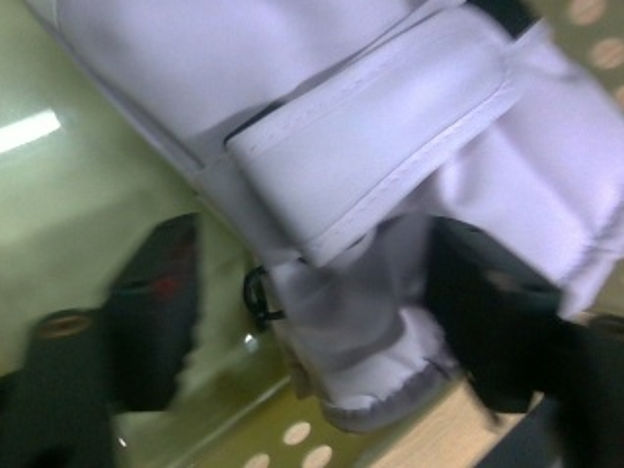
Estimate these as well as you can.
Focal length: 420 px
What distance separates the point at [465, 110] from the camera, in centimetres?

about 8.9 cm

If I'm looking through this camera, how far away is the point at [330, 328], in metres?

about 0.100 m

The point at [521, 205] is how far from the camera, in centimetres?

about 9.7 cm

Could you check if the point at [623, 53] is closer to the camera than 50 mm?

no

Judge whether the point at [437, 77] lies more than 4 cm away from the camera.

yes

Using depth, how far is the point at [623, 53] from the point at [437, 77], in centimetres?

about 7.3 cm

